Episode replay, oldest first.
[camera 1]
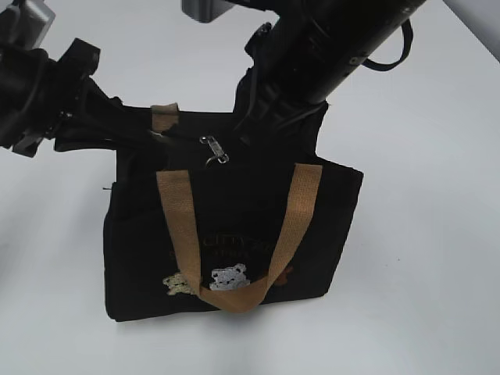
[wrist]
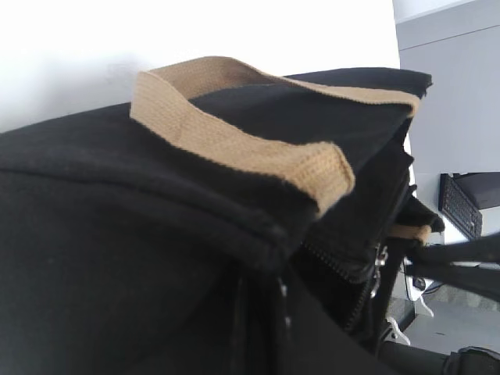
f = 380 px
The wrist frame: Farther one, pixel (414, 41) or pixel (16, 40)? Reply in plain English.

It's pixel (414, 41).

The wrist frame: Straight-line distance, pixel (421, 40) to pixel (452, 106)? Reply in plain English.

It comes to 0.22 m.

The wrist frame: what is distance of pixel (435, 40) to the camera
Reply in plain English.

About 1.19 m from the camera.

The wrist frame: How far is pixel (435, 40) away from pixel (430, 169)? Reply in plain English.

Approximately 0.42 m.

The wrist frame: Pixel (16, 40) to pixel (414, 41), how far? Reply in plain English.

Estimated: 1.23 m.

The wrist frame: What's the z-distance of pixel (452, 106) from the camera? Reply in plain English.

1.22 m or so.

